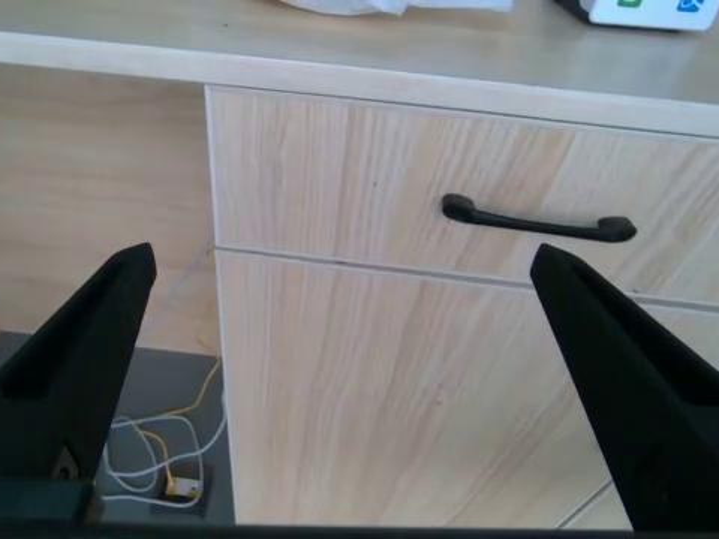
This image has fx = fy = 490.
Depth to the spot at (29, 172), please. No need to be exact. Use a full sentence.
The spot at (29, 172) sits 92 cm from the camera.
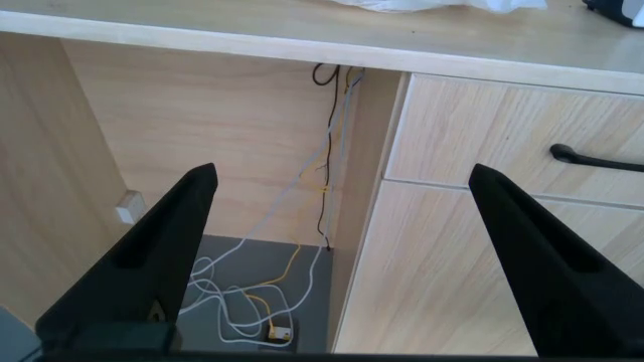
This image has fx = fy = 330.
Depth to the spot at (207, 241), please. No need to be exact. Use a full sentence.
The spot at (207, 241) sits 129 cm from the camera.
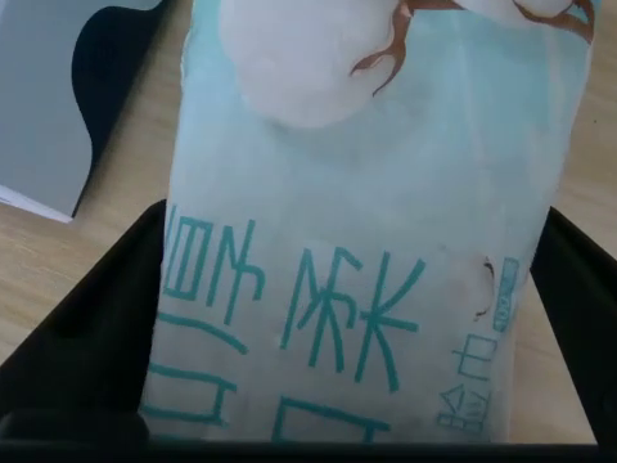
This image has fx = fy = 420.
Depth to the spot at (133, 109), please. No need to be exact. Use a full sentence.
The spot at (133, 109) sits 16 cm from the camera.
